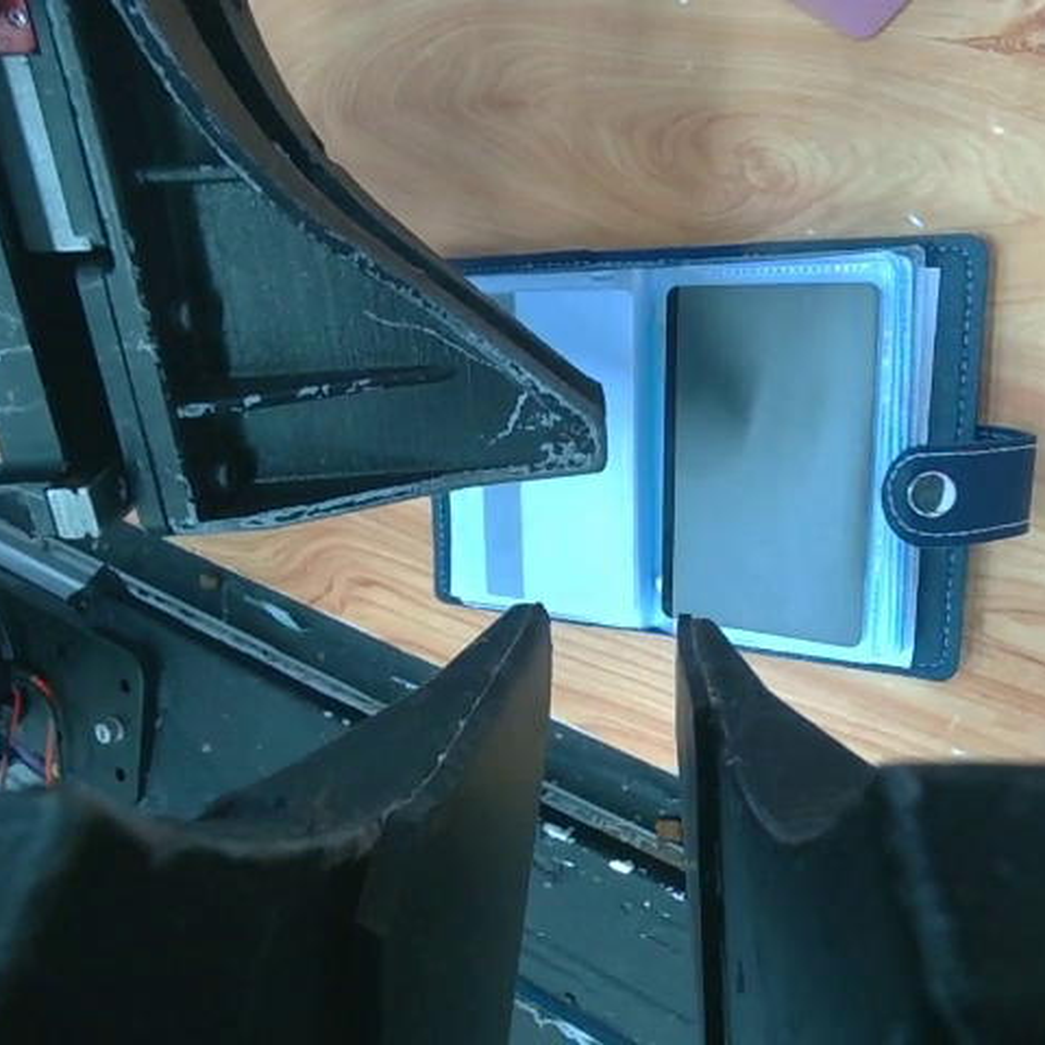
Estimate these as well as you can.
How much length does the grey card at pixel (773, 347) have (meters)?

0.085 m

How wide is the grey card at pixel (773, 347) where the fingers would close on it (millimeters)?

51 mm

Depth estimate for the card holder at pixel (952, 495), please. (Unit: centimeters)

19.5 cm

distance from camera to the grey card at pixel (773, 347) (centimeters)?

22.3 cm

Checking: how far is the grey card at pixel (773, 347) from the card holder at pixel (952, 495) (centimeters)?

5.7 cm

